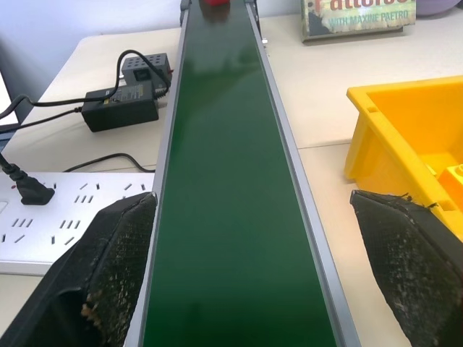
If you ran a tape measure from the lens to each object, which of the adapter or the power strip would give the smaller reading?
the power strip
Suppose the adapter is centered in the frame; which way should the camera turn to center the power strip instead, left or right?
left
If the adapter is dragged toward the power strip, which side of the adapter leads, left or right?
left
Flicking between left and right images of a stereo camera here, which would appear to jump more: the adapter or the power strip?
the power strip
